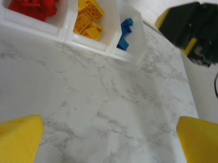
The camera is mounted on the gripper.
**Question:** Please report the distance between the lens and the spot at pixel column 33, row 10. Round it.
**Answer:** 28 centimetres or so.

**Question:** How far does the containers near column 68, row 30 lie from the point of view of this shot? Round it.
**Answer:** Looks like 28 centimetres.

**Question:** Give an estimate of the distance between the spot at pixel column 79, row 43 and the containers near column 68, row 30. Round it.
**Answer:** 4 centimetres or so.

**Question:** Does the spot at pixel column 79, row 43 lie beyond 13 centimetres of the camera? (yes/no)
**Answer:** Yes.

